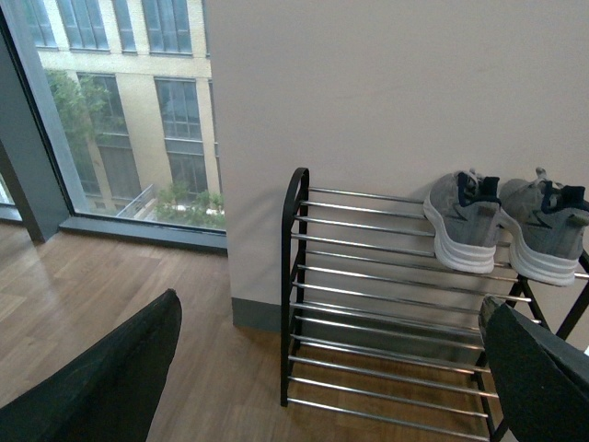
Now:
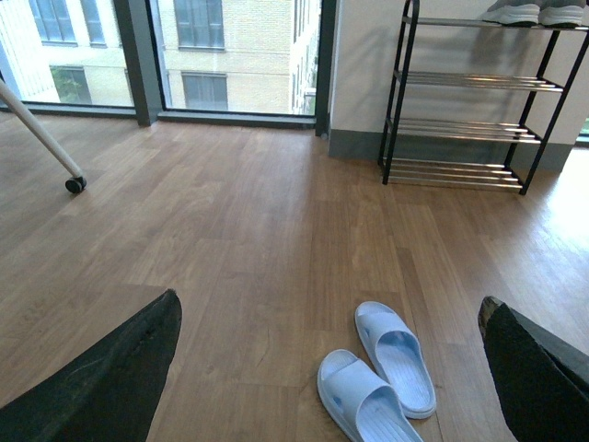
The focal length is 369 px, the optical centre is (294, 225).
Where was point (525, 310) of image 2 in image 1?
hidden
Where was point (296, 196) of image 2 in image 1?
hidden
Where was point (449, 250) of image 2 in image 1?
hidden
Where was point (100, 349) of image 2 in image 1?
on the gripper
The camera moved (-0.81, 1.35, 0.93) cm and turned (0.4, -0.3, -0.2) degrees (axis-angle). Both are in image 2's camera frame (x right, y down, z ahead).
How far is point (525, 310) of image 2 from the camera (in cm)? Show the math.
Match in image 1: hidden, so can't triangulate
Estimated depth ≈ 78.0 cm
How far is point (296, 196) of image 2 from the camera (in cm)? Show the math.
Match in image 1: hidden, so can't triangulate
Estimated depth ≈ 119.0 cm
